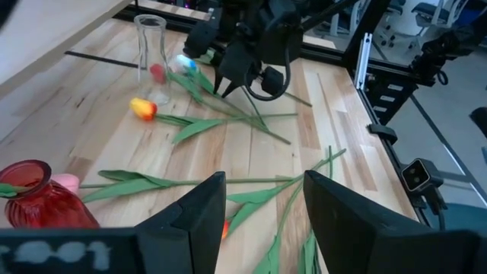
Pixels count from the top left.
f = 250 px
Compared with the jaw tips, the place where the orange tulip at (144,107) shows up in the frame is higher.
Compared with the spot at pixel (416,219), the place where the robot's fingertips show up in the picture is higher.
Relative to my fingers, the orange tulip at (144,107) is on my left.
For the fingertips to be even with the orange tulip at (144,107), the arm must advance 0.31 m.
